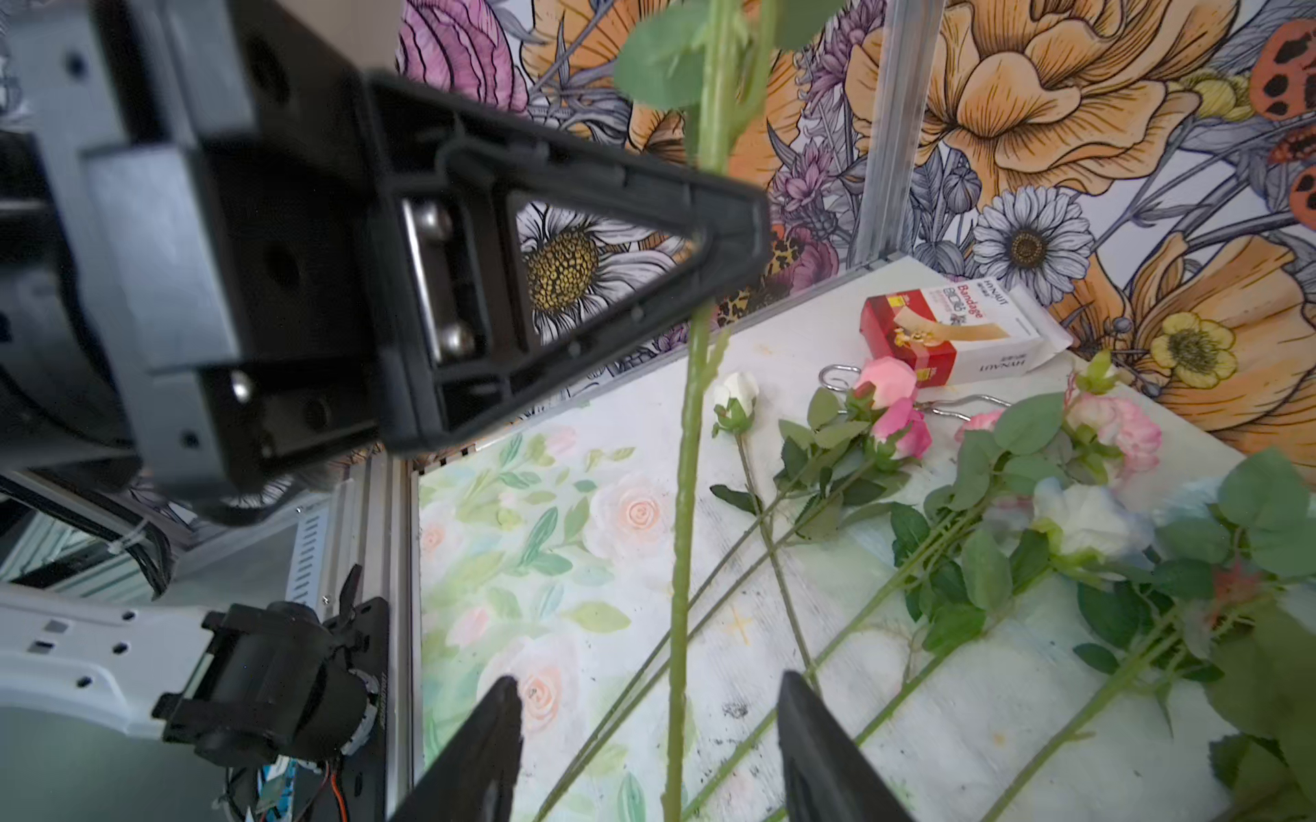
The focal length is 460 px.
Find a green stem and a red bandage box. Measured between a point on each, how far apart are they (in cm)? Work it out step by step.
Green stem: pixel (765, 523), depth ~ 42.7 cm
Red bandage box: pixel (966, 332), depth ~ 46.0 cm
Difference across the image ~ 27.2 cm
Depth difference = 46.0 - 42.7 = 3.3 cm
Straight-line distance = sqrt(difference across the image**2 + depth difference**2) = sqrt(27.2**2 + 3.3**2) = 27.4 cm
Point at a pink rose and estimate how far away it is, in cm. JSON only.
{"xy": [893, 381], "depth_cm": 43.5}
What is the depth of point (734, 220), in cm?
9.5
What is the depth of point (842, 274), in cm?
68.6
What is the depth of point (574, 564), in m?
0.436
